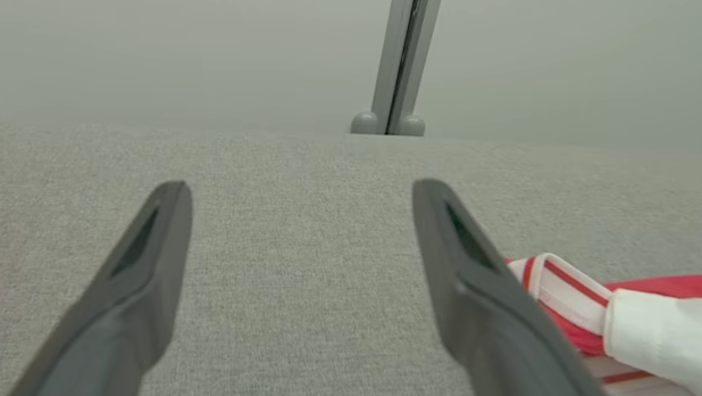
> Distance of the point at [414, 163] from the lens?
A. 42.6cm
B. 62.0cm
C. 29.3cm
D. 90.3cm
A
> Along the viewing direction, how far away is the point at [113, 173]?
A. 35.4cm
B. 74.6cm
A
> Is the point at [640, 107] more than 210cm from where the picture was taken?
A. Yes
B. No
B
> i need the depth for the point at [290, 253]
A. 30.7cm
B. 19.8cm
A
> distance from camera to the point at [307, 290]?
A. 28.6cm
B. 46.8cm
A
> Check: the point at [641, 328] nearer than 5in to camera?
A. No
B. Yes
A
